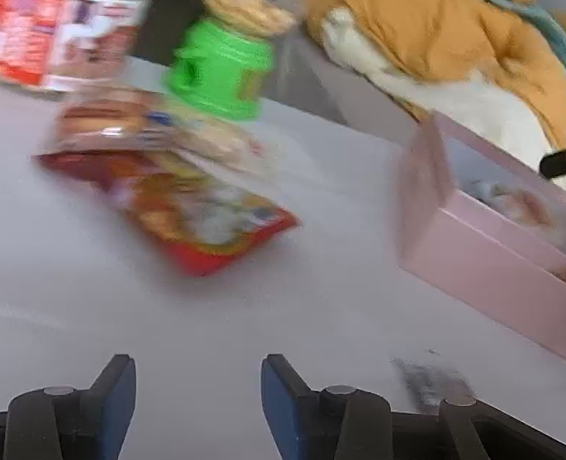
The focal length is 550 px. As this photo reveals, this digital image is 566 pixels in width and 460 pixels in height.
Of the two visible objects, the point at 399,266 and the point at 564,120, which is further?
the point at 564,120

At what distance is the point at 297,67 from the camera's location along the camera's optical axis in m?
1.24

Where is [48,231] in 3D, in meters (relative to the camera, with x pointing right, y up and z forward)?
(-0.110, 0.000, 0.242)

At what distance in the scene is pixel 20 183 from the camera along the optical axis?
0.26 m

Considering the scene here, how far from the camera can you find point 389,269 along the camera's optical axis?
1.182ft

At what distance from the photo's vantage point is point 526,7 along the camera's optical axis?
1.21m

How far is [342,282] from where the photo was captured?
32.2 centimetres

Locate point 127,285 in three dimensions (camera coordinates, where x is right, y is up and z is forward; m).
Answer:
(-0.070, -0.025, 0.239)

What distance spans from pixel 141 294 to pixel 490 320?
254 millimetres

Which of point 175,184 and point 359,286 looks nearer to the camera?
point 175,184

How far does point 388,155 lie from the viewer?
21.45 inches

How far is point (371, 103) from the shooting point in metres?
1.05

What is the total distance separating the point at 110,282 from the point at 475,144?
1.325ft

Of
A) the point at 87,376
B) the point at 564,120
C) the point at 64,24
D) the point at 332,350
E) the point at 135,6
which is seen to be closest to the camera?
the point at 87,376

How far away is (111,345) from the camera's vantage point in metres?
0.21

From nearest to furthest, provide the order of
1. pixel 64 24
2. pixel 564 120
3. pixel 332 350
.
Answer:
pixel 332 350
pixel 64 24
pixel 564 120

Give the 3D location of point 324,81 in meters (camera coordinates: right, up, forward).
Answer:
(0.090, 0.307, 1.113)

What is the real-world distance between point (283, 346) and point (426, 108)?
858 mm

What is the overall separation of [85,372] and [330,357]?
0.12 m

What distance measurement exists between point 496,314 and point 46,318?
0.30m

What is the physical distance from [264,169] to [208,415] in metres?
0.23

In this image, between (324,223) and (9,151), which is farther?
(324,223)

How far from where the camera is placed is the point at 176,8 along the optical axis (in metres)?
2.58
